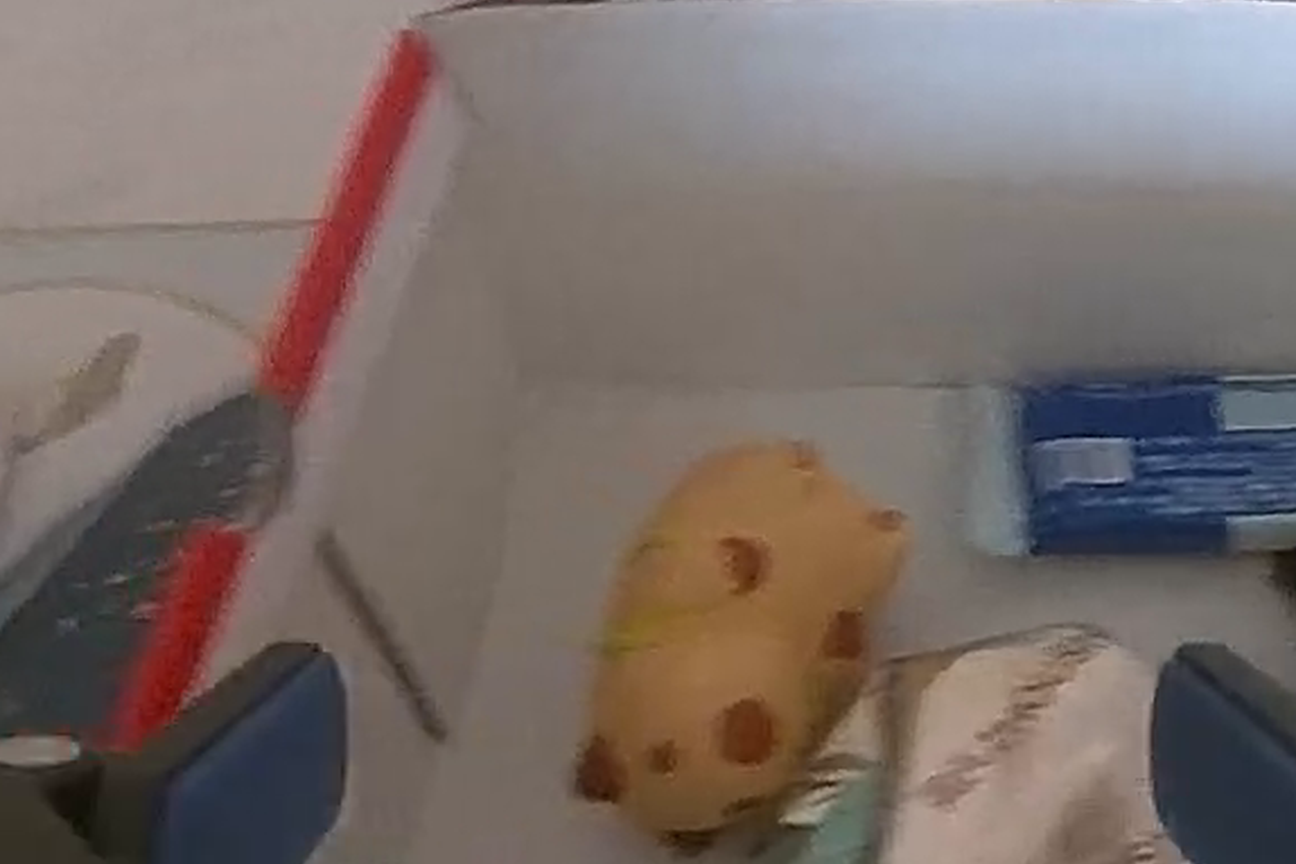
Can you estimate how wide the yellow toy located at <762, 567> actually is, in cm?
Looks like 4.9 cm.
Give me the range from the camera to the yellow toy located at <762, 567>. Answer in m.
Roughly 0.302 m from the viewpoint.
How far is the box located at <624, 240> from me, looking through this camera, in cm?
Its depth is about 36.0 cm.
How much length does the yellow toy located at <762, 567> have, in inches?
I'd guess 3.0 in.
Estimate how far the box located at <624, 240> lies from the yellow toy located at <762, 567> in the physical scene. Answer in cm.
It comes to 8.9 cm.
